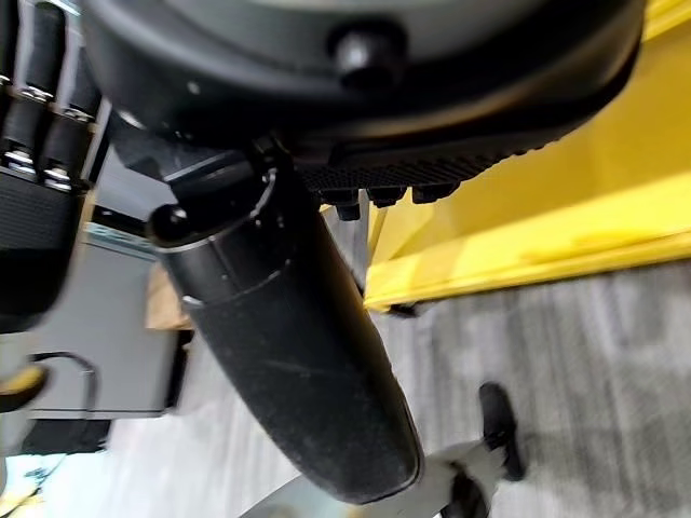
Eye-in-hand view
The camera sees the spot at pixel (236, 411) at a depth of 141.3 centimetres.
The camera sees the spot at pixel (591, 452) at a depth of 54.6 centimetres.
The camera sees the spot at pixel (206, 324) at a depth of 7.0 centimetres.
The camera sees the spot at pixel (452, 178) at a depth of 7.8 centimetres.
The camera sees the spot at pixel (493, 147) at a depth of 6.2 centimetres.
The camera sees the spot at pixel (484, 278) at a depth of 54.5 centimetres.
